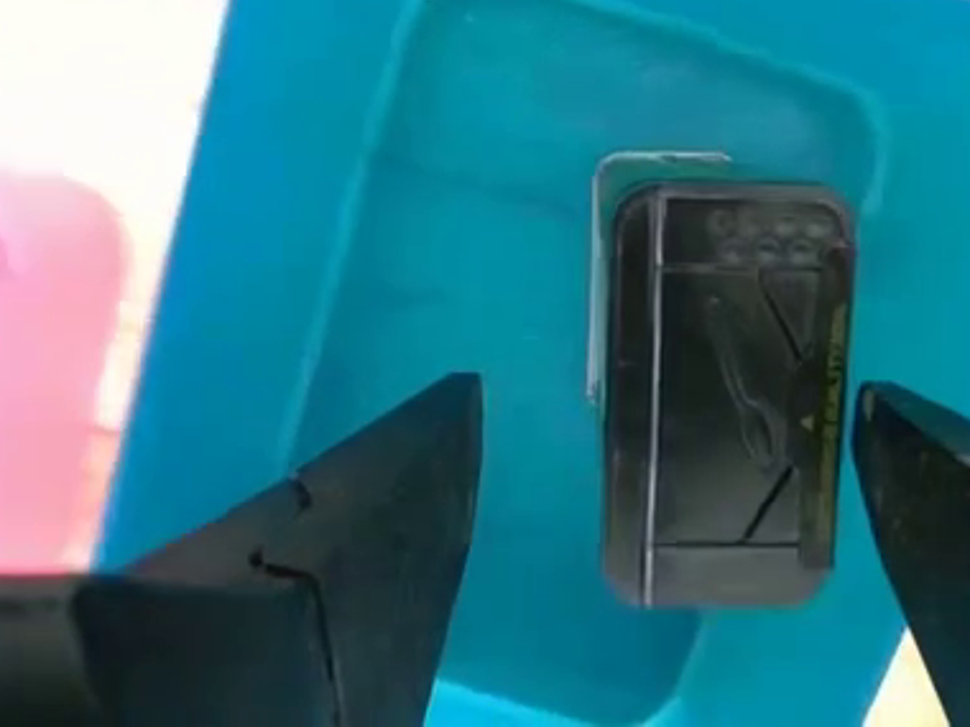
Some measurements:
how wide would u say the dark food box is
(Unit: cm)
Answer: 3.1
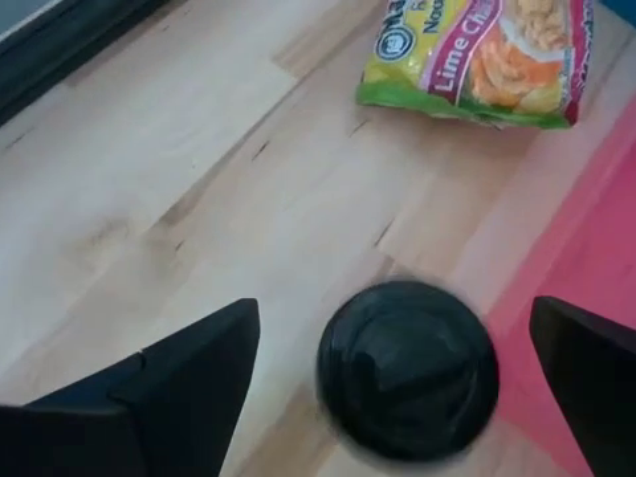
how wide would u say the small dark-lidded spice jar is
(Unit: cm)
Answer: 4.3
